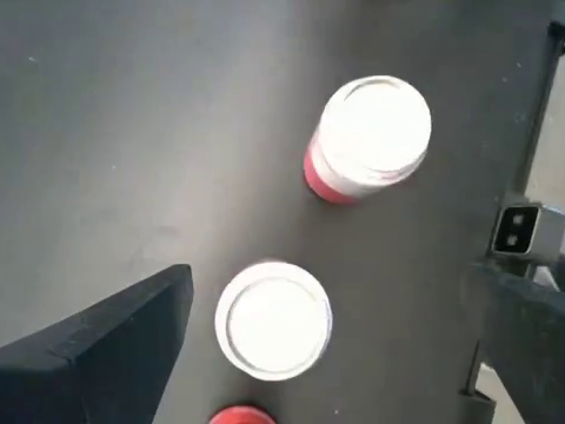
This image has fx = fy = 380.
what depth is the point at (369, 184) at Approximately 22.1 centimeters.
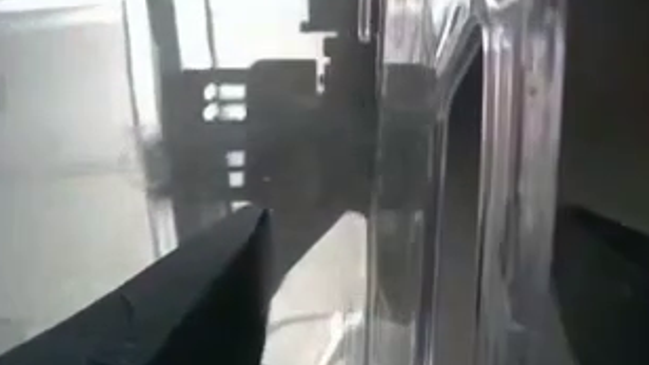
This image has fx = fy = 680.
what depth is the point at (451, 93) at Approximately 15.2 centimeters.
